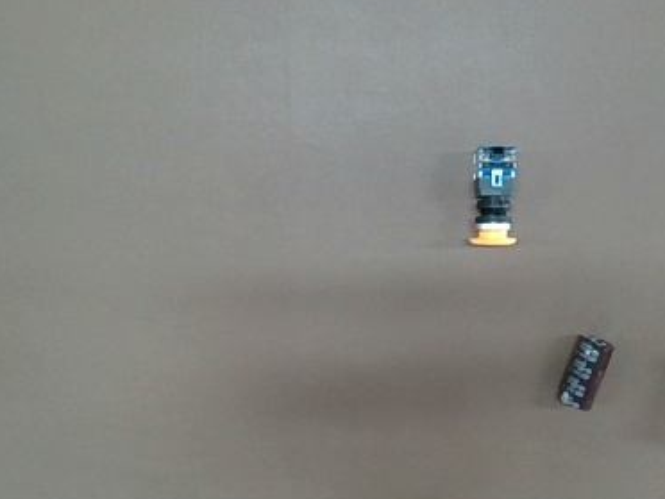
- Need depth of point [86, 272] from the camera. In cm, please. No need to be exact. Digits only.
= 63
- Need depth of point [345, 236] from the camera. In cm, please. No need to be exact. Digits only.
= 60
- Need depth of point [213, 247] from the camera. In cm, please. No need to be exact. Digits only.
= 61
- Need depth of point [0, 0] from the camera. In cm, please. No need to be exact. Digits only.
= 60
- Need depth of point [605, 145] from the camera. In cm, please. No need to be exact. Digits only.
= 58
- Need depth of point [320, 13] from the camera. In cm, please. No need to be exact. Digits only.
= 58
